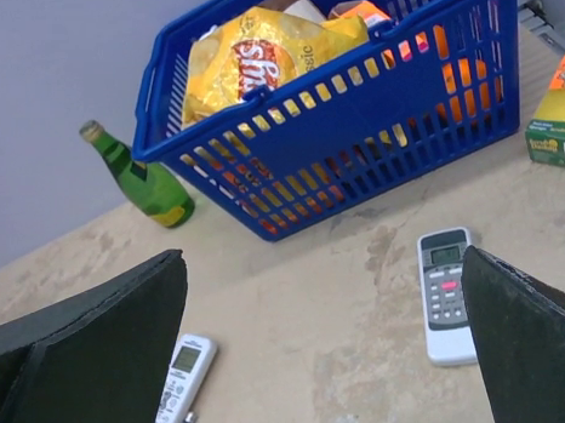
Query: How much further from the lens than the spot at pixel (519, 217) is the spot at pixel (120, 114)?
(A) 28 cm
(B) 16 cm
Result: A
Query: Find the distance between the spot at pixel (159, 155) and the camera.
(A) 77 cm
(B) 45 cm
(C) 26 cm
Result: B
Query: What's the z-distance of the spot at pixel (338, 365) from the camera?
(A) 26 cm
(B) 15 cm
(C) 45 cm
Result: C
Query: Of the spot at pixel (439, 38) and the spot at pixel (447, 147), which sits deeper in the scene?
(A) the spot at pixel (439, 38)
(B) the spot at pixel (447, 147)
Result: B
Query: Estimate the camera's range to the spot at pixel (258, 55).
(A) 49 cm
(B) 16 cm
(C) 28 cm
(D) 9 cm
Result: A
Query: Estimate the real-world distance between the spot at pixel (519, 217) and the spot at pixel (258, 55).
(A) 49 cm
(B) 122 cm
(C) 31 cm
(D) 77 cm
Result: C
